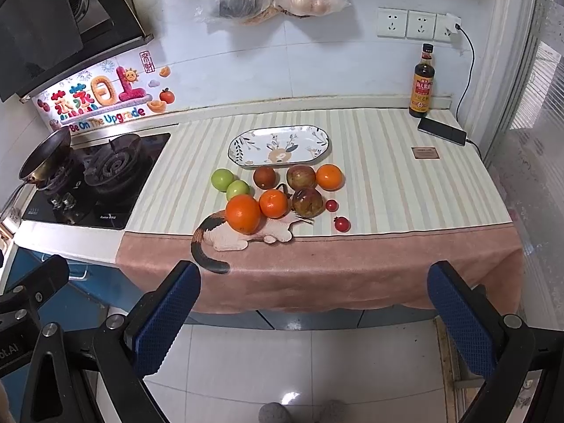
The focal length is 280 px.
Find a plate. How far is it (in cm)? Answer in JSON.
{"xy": [279, 147], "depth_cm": 75.5}
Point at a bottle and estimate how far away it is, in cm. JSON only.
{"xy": [422, 83], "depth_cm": 73.9}
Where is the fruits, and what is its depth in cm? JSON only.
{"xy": [280, 193], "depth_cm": 59.6}
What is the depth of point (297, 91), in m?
0.847
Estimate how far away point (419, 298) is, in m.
0.602
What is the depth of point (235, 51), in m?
0.730
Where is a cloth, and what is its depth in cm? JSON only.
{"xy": [404, 167], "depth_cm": 68.7}
